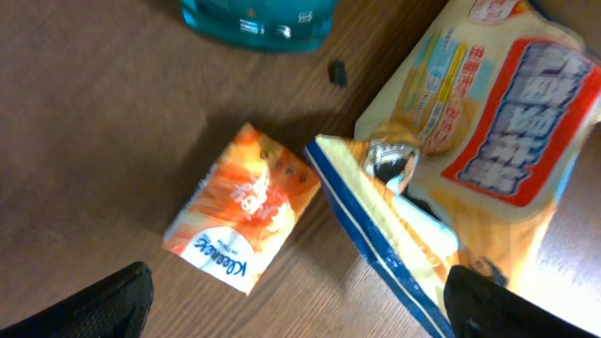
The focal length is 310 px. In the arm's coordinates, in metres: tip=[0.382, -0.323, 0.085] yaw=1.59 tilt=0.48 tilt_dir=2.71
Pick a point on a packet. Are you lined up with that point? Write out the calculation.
Packet: at (230, 229)
Going straight down, the gripper lands at: (273, 240)
Offset right in the picture ≈ -0.021 m
Offset up in the picture ≈ 0.006 m
Picture right, in the arm's axes = (cos(yaw), sin(yaw)) = (cos(1.59), sin(1.59)) = (-0.019, 1.000)
Picture up, in the arm's axes = (-sin(yaw), cos(yaw)) = (-1.000, -0.019)
Move = offset right · picture right + offset up · picture up = -0.021 · (-0.019, 1.000) + 0.006 · (-1.000, -0.019) = (-0.006, -0.021) m
New position = tip + move = (0.382, -0.323) + (-0.006, -0.021) = (0.376, -0.344) m
Distance to move = √((-0.006)² + (-0.021)²) = 0.022 m
Lined up (within 0.02 m)? 0.022 ≥ 0.02, so no
